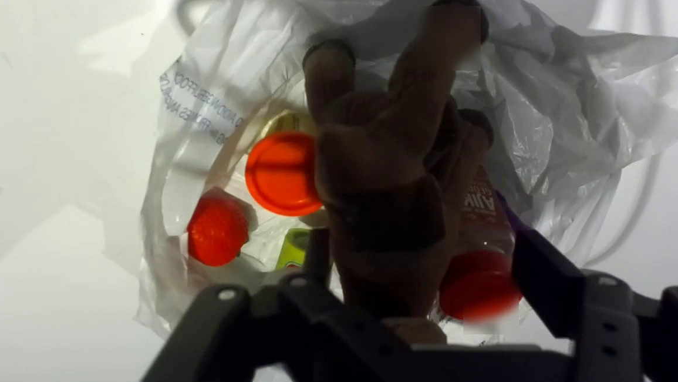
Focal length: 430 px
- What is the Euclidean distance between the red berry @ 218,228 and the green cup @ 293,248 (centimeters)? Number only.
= 4.9
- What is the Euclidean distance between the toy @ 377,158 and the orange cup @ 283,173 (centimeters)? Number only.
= 9.1
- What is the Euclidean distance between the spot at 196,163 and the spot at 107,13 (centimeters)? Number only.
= 9.7
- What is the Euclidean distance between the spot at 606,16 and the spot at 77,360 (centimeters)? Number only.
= 48.5
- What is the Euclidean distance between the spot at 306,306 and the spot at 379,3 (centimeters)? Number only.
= 17.6
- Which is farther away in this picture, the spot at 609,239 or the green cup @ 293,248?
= spot at 609,239
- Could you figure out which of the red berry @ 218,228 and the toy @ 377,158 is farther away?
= red berry
